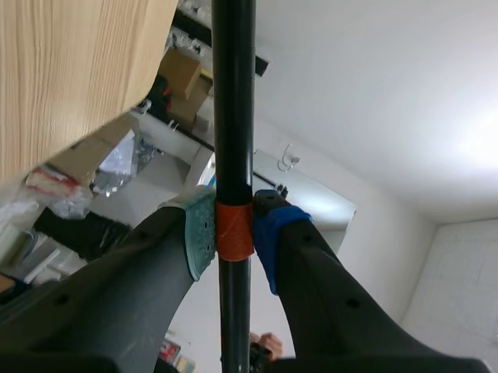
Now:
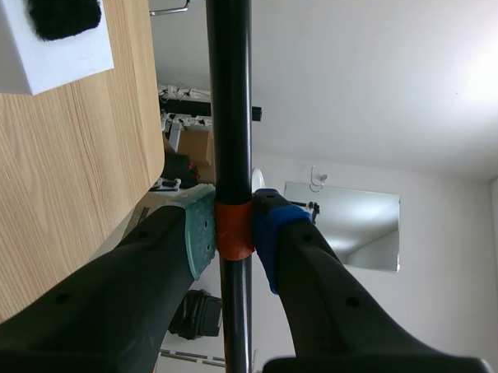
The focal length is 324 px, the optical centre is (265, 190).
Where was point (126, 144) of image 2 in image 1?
[110, 38]
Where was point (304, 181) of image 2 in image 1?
[275, 156]
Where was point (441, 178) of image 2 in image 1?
[400, 205]
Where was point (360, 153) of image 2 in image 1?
[340, 151]
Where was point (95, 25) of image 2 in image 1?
out of view
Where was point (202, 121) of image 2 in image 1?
[198, 48]
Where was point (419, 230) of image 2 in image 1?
[360, 245]
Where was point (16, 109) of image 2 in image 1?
out of view
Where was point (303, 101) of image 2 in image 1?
[312, 76]
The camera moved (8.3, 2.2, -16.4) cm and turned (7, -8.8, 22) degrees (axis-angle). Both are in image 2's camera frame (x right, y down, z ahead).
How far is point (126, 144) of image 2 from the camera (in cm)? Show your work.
In image 1: (110, 38)
Lens distortion: small
With the camera's turn undone = (110, 38) rotated by (-7, 8.8, -22) degrees = (138, 143)
Shift in x = 138 − 126 = 12 px
Pixels from centre = 138 − 265 = -127 px
Depth = (focal length × move right − pixels from centre × move ahead) / shift = (324 × 8.3 − (-127) × (-16.4)) / 12 = (2689.2 − 2082.8) / 12 = 606.4 / 12 = 50.5 cm
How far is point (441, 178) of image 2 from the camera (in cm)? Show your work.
In image 1: (400, 205)
Lens distortion: small
With the camera's turn undone = (400, 205) rotated by (-7, 8.8, -22) degrees = (465, 181)
Shift in x = 465 − 441 = 24 px
Pixels from centre = 465 − 265 = 200 px
Depth = (focal length × move right − pixels from centre × move ahead) / shift = (324 × 8.3 − 200 × (-16.4)) / 24 = (2689.2 − (-3280)) / 24 = 5969.2 / 24 = 248.7 cm
